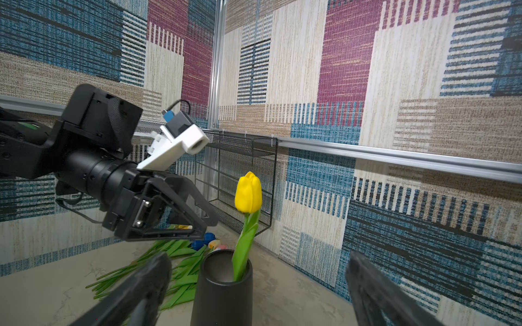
### How far must the jaws travel forward to reach the level of the black vase at (x=221, y=307)? Use a full sentence.
For the fingertips to be even with the black vase at (x=221, y=307), the arm must advance 5.8 centimeters.

### What direction, left or right, puts the gripper in line with the black vase at (x=221, y=307)? Use a full sentence.
From the hand's current position, the black vase at (x=221, y=307) is to the left.

